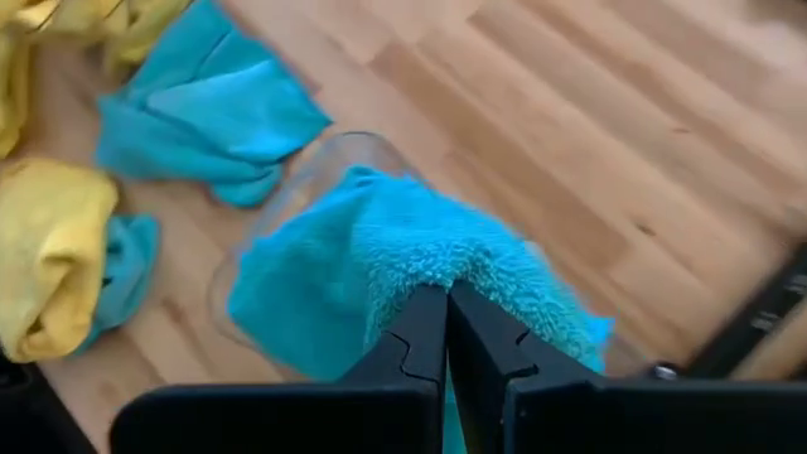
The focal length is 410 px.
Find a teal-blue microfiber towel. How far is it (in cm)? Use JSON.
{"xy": [214, 112], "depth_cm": 38.3}
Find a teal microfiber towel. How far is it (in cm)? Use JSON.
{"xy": [133, 231], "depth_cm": 39.2}
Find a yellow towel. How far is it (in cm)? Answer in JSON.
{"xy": [57, 196], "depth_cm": 39.9}
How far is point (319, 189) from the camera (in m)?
0.388
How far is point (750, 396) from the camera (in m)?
0.035
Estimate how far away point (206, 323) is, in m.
0.390
